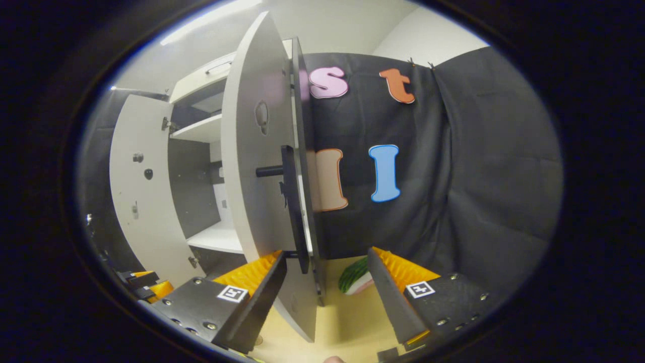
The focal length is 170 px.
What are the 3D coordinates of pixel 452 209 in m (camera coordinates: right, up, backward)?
(0.667, -0.139, -0.625)

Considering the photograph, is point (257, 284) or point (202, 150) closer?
point (257, 284)

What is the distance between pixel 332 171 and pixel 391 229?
44.1cm

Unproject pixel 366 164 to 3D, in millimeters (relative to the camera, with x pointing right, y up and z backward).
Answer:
(194, 109, -699)

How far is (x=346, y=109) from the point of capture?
65.5 centimetres

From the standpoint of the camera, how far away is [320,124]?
675 mm

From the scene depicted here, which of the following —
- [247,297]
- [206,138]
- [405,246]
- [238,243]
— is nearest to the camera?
[247,297]

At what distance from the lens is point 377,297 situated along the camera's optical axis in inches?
17.80

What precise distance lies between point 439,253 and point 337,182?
2.577ft

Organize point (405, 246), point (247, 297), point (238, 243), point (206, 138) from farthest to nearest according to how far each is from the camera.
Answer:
1. point (405, 246)
2. point (206, 138)
3. point (238, 243)
4. point (247, 297)

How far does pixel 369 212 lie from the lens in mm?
732

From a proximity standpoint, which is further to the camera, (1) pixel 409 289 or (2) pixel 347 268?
(2) pixel 347 268

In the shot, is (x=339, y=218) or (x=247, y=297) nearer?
(x=247, y=297)

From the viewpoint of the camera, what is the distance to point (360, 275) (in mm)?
501

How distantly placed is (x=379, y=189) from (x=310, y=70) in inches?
29.99

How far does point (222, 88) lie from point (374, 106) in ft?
2.169

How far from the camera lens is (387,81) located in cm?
60.7

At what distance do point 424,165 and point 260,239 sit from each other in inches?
30.87

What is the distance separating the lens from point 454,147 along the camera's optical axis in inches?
23.49

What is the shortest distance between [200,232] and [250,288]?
2.201 ft

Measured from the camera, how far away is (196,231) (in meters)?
0.495

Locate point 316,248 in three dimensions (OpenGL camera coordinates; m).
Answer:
(-0.016, -0.187, -0.393)

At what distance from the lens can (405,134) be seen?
0.663 m
